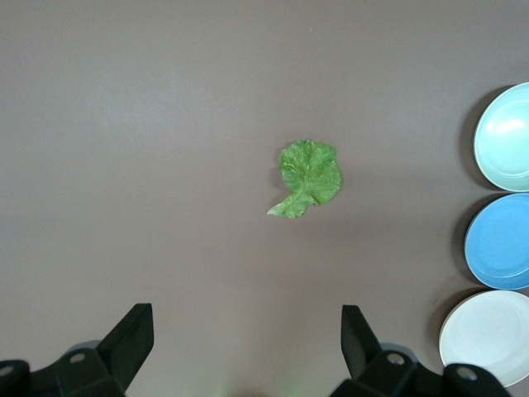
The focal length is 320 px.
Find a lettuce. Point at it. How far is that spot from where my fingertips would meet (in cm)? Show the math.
Where the fingertips would meet: at (247, 323), depth ≈ 16.4 cm
Lettuce: at (307, 178), depth ≈ 60.7 cm
Ahead = object depth - fingertip depth = 60.7 - 16.4 = 44.3 cm
Right of the fingertips ≈ 8.7 cm
Down from the fingertips ≈ -10.7 cm
Straight-line distance = √(ahead² + right² + down²) = √(44.3² + 8.7² + (-10.7)²) = 46.4 cm
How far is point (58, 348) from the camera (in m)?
0.68
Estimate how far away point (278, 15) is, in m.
0.56
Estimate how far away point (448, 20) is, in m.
0.56
